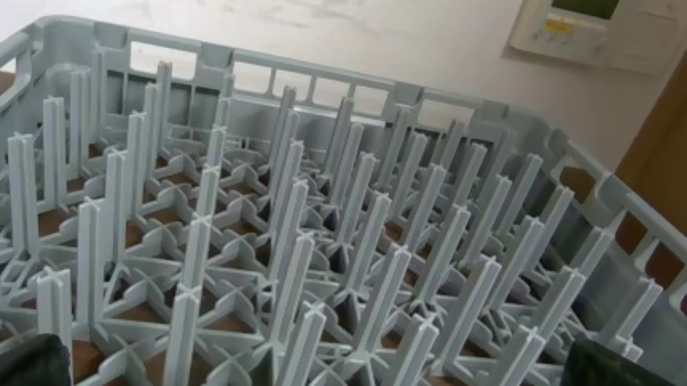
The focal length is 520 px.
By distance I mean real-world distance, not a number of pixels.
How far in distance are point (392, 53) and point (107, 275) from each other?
0.433m

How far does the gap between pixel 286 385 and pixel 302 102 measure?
325mm

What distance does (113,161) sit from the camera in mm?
290

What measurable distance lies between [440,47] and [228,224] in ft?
1.226

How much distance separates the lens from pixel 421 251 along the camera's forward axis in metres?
0.439

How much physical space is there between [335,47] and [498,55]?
8.19 inches

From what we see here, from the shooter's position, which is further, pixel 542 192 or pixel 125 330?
pixel 542 192

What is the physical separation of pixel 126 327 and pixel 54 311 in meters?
0.063

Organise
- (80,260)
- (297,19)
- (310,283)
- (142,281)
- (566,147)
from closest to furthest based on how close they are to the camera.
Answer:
(80,260) < (142,281) < (310,283) < (566,147) < (297,19)

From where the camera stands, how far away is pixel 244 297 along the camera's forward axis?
0.320m

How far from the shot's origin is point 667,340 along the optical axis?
0.361 metres

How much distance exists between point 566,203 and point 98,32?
0.438m

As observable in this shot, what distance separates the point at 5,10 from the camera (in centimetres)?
51.6

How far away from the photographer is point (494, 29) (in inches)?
24.96

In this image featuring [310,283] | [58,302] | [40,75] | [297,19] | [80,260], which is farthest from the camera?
[297,19]

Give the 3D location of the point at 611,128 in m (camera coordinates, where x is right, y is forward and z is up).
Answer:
(0.377, 0.748, 0.092)

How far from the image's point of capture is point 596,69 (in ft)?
2.272

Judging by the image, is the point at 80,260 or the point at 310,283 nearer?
the point at 80,260

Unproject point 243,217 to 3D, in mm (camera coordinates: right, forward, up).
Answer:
(-80, 407, -19)

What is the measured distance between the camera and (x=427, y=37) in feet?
2.045

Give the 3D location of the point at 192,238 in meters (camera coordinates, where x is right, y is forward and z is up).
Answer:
(-0.077, 0.258, -0.023)

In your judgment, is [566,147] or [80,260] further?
[566,147]

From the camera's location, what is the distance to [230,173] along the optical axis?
1.504ft
